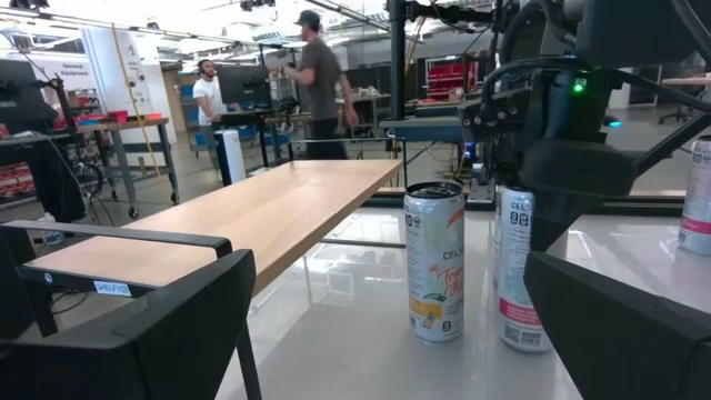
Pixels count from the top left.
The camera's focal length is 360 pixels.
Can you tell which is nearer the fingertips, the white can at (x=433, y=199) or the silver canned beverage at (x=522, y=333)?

the white can

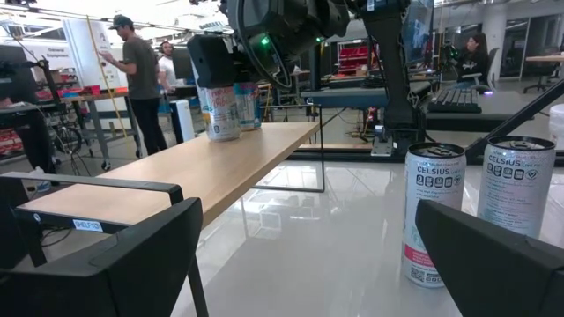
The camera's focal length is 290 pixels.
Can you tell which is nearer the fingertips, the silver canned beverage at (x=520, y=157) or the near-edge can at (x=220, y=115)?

the silver canned beverage

